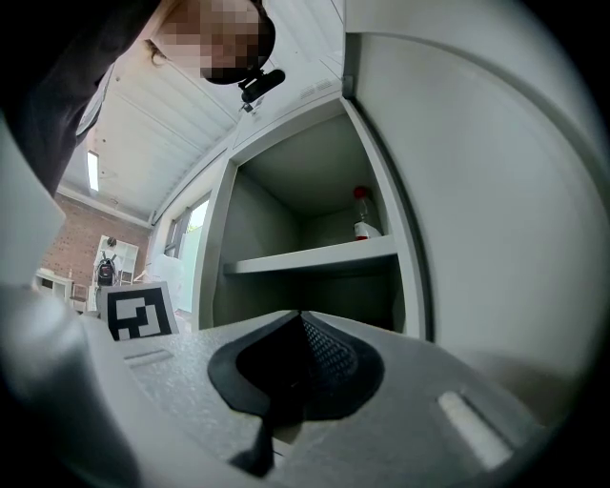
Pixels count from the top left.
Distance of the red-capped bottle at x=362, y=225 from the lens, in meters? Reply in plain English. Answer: The red-capped bottle at x=362, y=225 lies at roughly 0.339 meters from the camera.
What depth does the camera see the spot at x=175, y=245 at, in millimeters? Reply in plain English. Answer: In this image, the depth of the spot at x=175, y=245 is roughly 2134 millimeters.
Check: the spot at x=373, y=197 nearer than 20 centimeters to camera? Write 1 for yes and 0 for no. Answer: 0
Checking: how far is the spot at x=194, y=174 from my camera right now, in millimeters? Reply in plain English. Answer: The z-distance from the camera to the spot at x=194, y=174 is 1747 millimeters.
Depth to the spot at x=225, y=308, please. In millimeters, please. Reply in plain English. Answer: In camera coordinates, the spot at x=225, y=308 has a depth of 221 millimeters.
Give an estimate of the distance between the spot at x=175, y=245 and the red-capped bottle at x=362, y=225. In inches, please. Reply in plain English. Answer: In the real scene, the spot at x=175, y=245 and the red-capped bottle at x=362, y=225 are separated by 121.5 inches, point to point.
